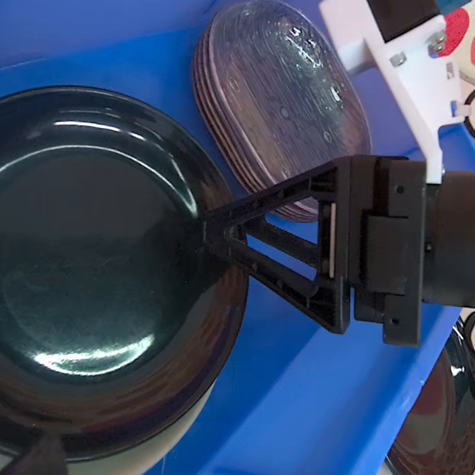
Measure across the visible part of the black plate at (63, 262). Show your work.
Actual size ~ 14.4 cm
Opposite edges: (20, 92), (94, 458)
Size in the image = sqrt((94 - 20)**2 + (458 - 92)**2) = 373 px
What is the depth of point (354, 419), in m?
0.200
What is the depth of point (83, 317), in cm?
19.4
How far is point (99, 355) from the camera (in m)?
0.193
